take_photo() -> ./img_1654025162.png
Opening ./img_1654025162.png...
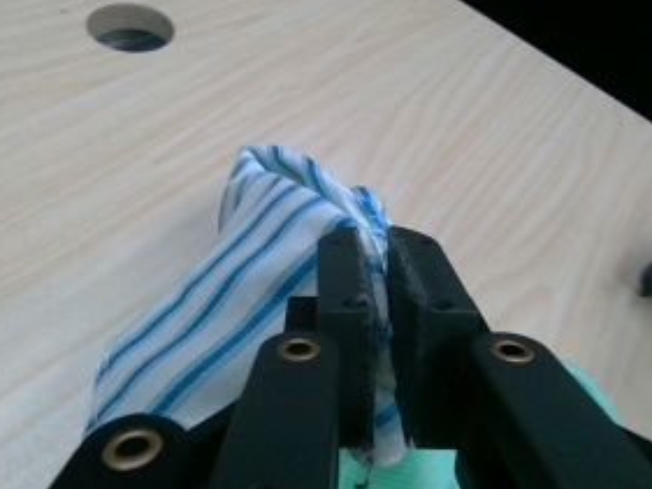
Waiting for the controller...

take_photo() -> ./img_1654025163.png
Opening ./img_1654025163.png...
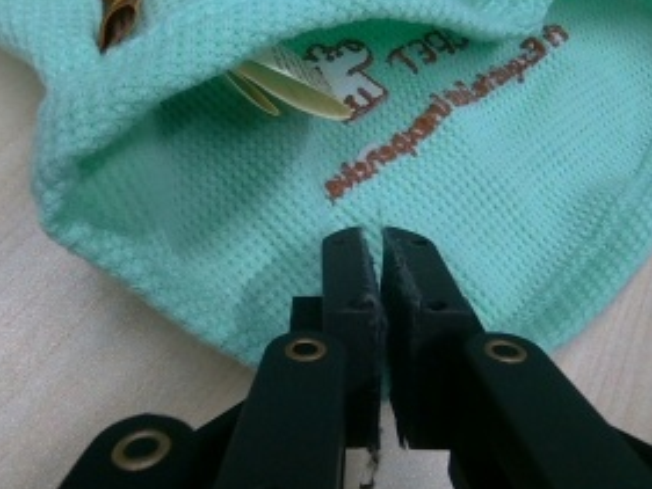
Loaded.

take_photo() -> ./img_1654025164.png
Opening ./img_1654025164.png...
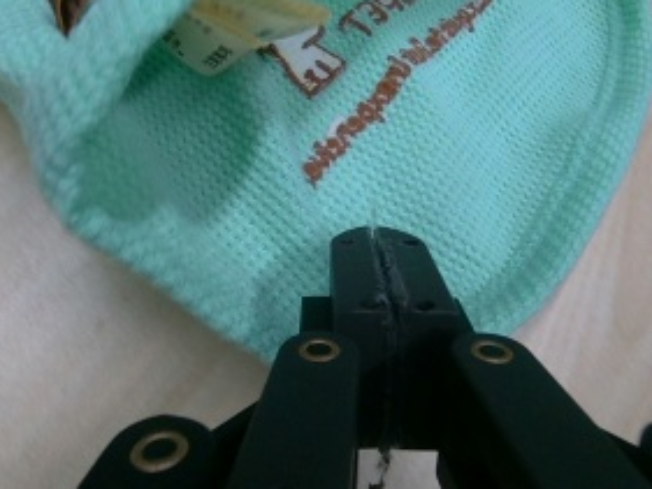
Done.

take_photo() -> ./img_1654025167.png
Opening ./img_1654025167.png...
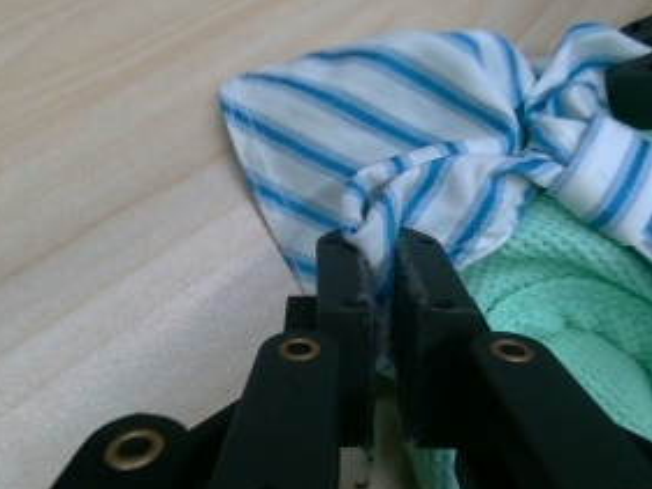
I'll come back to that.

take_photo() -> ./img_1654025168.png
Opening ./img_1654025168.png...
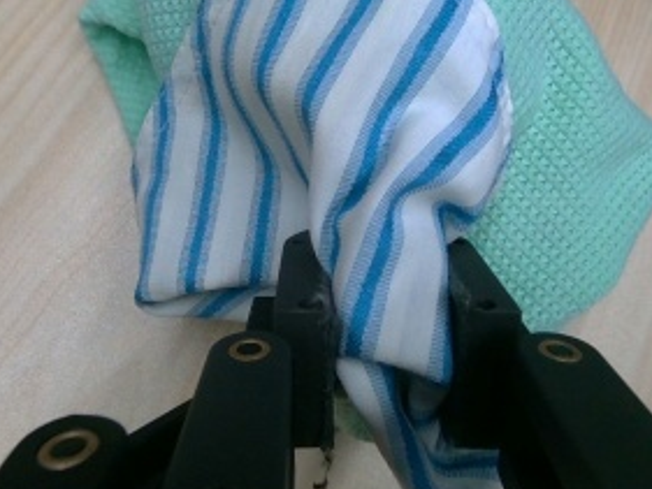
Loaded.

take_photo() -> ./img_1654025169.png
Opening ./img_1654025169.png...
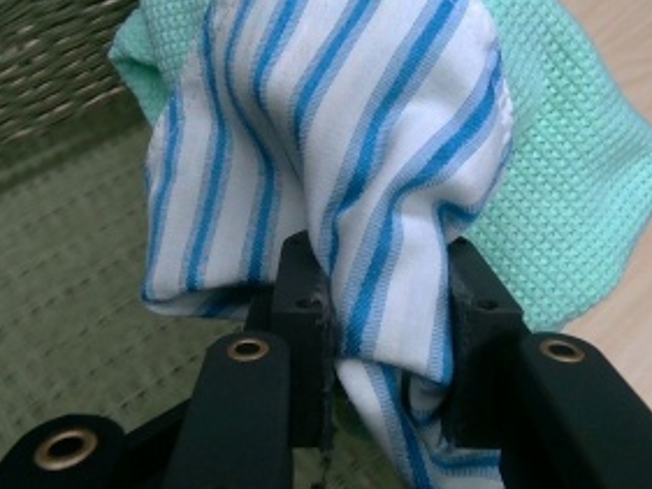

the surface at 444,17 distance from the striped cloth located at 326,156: 0.029 meters
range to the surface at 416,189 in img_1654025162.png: 0.278 meters
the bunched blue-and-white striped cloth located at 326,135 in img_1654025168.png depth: 0.083 meters
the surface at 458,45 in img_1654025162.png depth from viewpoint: 0.377 meters
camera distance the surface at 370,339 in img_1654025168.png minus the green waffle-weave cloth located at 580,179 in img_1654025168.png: -0.021 meters
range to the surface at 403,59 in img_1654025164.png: 0.118 meters
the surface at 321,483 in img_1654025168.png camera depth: 0.132 meters
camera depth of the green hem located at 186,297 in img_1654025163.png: 0.085 meters
